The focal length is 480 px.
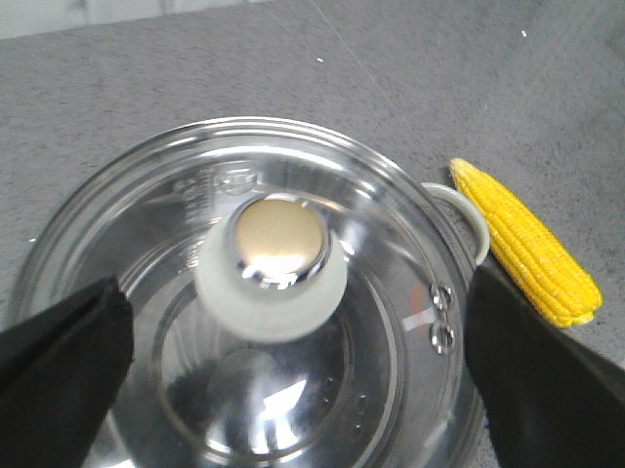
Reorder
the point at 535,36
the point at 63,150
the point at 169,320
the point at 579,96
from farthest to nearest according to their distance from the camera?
the point at 535,36 > the point at 579,96 > the point at 63,150 > the point at 169,320

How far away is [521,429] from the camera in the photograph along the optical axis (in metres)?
0.08

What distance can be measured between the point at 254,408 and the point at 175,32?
1.454 ft

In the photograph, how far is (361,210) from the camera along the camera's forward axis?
317 millimetres

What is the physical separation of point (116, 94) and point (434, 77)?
1.198ft

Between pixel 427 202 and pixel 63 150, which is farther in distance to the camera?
pixel 63 150

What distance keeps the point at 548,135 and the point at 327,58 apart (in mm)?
274

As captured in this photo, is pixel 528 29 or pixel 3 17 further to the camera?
pixel 528 29

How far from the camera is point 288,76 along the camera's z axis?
1.805 feet

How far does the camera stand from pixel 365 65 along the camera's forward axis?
0.58 metres

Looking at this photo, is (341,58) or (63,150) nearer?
(63,150)

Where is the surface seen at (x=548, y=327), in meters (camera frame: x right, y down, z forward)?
(0.040, 0.020, 0.083)

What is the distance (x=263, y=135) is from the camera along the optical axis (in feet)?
1.02

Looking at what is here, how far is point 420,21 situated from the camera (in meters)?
0.65

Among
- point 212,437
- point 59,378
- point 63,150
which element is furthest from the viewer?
point 63,150

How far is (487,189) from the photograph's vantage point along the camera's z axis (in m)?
0.44

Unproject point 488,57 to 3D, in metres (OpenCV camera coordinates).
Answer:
(0.230, -0.204, 0.631)

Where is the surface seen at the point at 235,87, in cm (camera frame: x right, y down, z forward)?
(-8.5, -13.7, 52.7)

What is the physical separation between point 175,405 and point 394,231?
0.557ft

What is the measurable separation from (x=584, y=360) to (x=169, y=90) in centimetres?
50.0

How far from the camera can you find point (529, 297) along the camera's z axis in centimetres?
41.6

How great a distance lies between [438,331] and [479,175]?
0.23 metres

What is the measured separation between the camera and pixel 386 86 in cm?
56.7
